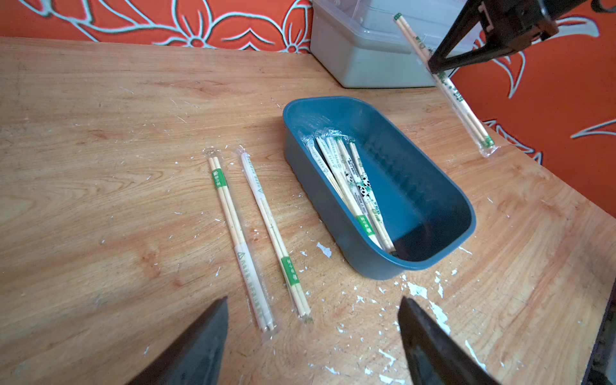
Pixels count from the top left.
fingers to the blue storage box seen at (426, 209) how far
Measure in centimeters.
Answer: 25.7 cm.
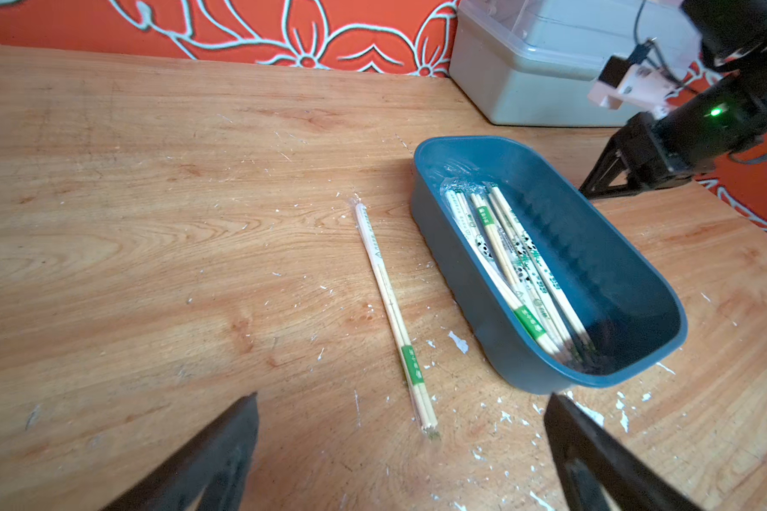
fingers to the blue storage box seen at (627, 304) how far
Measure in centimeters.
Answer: 26.9 cm.
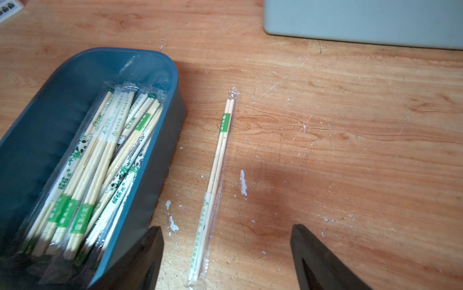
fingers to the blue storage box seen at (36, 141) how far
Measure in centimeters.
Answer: 25.0 cm.
